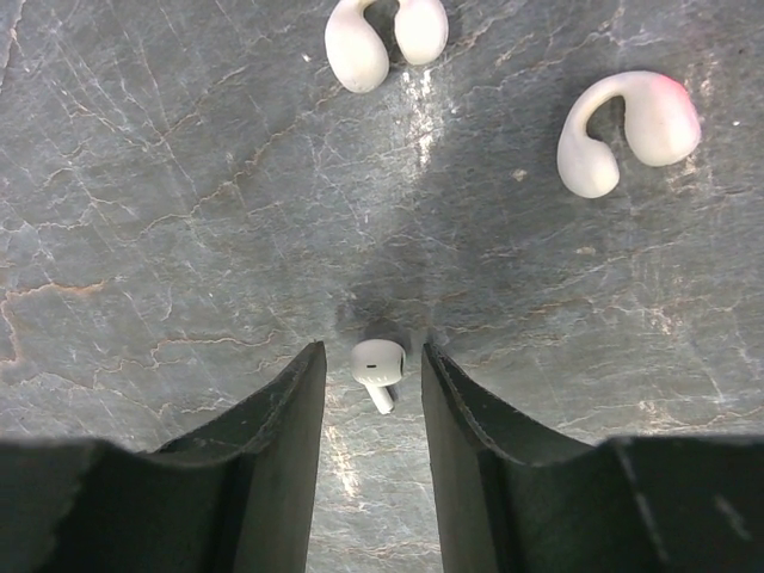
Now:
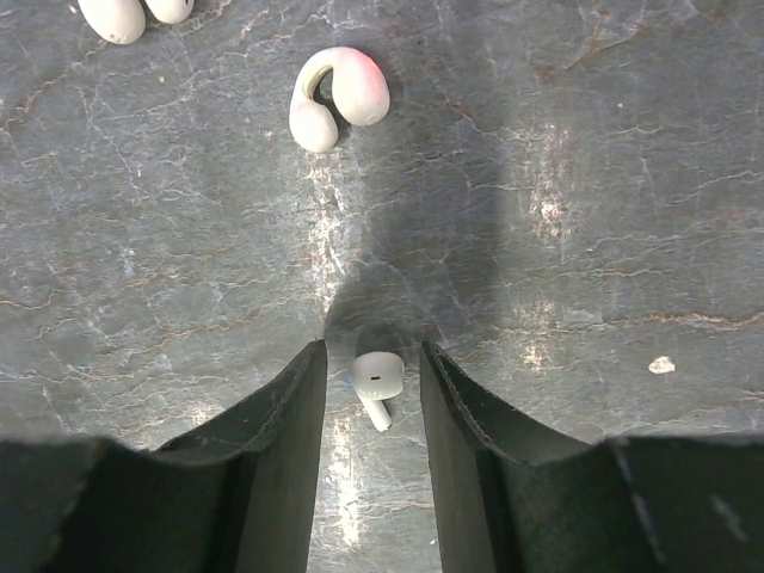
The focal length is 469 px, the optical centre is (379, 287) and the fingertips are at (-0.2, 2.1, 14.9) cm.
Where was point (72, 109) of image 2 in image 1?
[299, 158]
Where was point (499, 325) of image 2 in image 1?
out of view
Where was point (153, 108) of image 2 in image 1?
[386, 152]
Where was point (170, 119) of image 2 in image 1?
[404, 163]
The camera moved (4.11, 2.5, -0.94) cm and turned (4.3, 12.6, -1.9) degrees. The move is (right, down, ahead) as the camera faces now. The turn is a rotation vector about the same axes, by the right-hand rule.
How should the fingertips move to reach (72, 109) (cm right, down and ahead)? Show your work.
In image 1: (299, 158)
Lens distortion: small
Corrected for the turn = (299, 158) rotated by (-4.3, -12.6, 1.9) degrees = (194, 184)
Shift in x = 194 − 72 = 122 px
Pixels from centre = 194 − 379 = -185 px
Depth = (focal length × move right − pixels from centre × move ahead) / shift = (469 × 4.11 − (-185) × (-0.94)) / 122 = (1927.59 − 173.9) / 122 = 1753.69 / 122 = 14.4 cm
Right of the camera ≈ -9.6 cm
Down from the camera ≈ -5.6 cm
From the fingertips = (right, down, depth) − fingertips = (-9.6, -5.6, 14.4) − (-0.2, 2.1, 14.9) = (-9.4, -7.7, -0.5) cm
If I closed now, would that point be between the fingertips? no
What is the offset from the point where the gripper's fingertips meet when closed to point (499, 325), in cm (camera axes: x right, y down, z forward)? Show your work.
In image 1: out of view, so can't triangulate
Depth by eye ≈ 14.5 cm
Right of the camera = (x − centre x) × depth / focal length = (499 − 379) × 14.5 / 469 = 3.7 cm
Down from the camera = (y − centre y) × depth / focal length = (325 − 287) × 14.5 / 469 = 1.2 cm
From the fingertips = (right, down, depth) − fingertips = (3.7, 1.2, 14.5) − (-0.2, 2.1, 14.9) = (3.9, -0.9, -0.4) cm
If I closed now, would that point be between the fingertips? maybe
